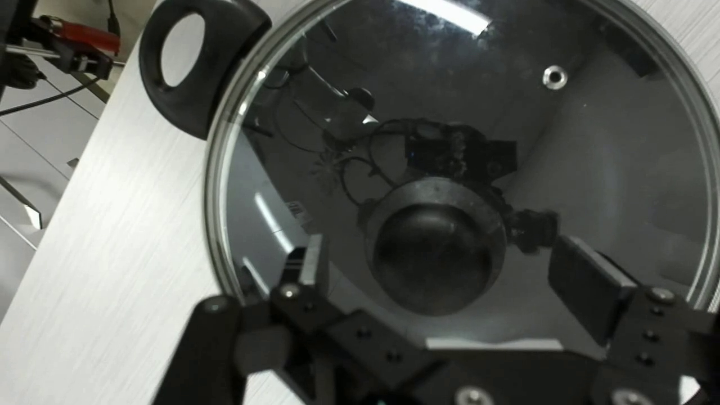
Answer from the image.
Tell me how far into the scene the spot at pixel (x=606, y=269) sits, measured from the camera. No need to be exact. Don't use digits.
Thirteen centimetres.
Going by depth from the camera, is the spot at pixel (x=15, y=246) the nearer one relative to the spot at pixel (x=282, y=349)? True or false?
False.
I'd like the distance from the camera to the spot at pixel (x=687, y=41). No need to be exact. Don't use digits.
Twenty-five centimetres.
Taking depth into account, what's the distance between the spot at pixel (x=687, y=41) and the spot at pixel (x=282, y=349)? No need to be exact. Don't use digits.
Thirty centimetres.
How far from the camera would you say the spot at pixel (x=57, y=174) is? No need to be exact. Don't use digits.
Ninety-one centimetres.
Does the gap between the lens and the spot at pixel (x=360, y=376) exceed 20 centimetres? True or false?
False.
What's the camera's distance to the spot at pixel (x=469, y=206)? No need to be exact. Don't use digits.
Sixteen centimetres.
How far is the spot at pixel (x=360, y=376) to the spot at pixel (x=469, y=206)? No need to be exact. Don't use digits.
Nine centimetres.
